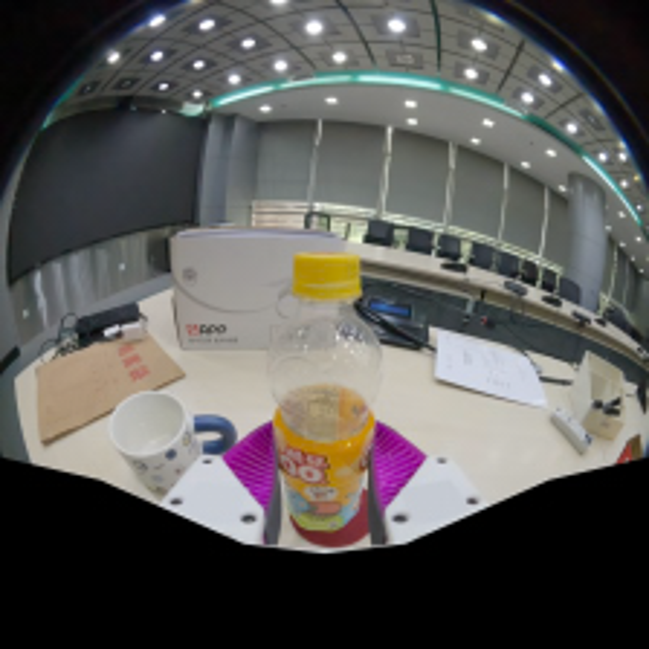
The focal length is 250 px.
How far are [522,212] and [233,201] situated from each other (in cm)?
627.2

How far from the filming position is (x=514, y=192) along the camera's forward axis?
12.624ft

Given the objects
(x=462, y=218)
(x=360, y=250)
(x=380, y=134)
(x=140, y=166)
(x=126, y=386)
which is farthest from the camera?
(x=462, y=218)

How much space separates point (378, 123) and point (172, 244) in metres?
5.233

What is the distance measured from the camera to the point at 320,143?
4.206 metres

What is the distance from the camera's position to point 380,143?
4042 mm

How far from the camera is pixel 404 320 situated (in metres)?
0.589

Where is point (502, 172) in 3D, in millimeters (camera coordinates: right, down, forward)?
(3953, -3366, 3725)

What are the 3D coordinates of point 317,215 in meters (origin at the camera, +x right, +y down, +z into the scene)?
(-0.148, -2.081, 4.585)

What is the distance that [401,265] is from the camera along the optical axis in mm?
1612

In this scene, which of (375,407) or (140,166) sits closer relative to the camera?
(375,407)

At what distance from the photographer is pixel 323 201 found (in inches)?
185.28

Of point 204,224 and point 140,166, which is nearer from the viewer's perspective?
point 140,166

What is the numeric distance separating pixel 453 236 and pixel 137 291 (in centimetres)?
554.5

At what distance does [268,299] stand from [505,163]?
627.3 centimetres

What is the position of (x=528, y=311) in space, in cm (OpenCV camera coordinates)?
(144.1, -8.7, 134.8)

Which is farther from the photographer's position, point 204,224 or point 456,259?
point 456,259

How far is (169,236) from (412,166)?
4728mm

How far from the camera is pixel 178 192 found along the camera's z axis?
323.3 cm

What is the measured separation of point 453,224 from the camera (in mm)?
4485

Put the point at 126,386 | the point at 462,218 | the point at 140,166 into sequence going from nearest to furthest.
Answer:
the point at 126,386
the point at 140,166
the point at 462,218

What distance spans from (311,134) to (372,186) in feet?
5.652

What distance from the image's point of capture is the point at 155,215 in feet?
9.729
